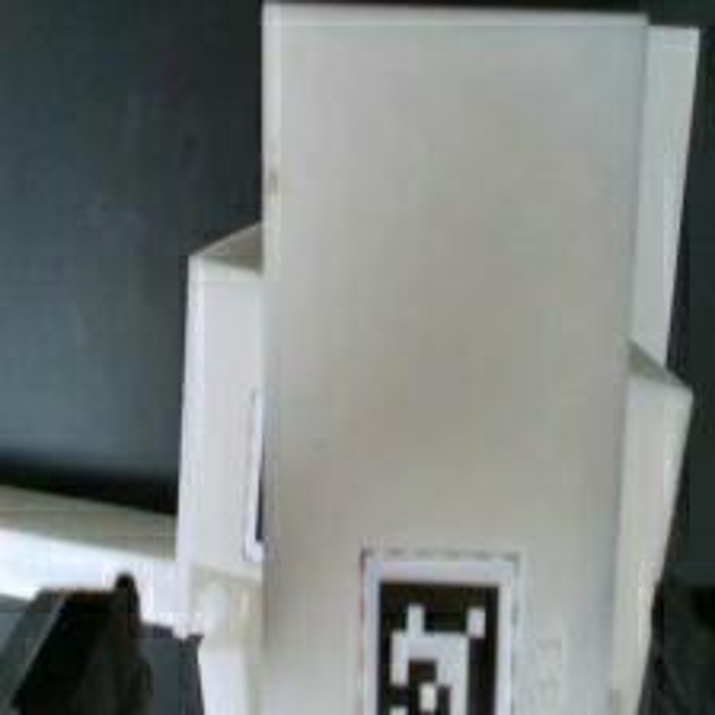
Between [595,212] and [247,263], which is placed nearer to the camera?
[595,212]

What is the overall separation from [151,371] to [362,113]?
0.725 feet

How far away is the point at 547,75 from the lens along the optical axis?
0.078 m

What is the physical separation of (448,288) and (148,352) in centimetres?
22.6

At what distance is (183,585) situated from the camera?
141 mm

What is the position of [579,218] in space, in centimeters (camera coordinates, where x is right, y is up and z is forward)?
(3.4, 1.2, 7.9)

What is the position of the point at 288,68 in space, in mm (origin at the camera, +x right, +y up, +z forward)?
(-12, 25, 80)

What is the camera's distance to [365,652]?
8.8 centimetres

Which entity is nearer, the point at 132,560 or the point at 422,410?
the point at 422,410

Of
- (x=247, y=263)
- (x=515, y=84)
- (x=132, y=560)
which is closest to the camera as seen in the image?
(x=515, y=84)

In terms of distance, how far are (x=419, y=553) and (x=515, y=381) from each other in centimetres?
2.3

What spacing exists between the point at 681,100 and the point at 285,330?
197 mm

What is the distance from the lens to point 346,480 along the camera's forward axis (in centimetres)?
8.5

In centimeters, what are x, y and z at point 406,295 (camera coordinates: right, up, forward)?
(0.7, 0.5, 8.2)

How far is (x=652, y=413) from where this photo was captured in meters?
0.122

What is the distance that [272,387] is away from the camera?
8.5 centimetres

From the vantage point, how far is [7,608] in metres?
0.281

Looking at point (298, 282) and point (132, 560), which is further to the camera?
point (132, 560)

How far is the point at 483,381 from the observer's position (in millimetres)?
82

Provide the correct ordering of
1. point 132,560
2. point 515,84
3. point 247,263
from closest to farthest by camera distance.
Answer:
point 515,84 < point 247,263 < point 132,560

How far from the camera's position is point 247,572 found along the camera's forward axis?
0.138 m

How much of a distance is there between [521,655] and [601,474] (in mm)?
22

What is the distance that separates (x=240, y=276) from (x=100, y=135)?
0.174 metres
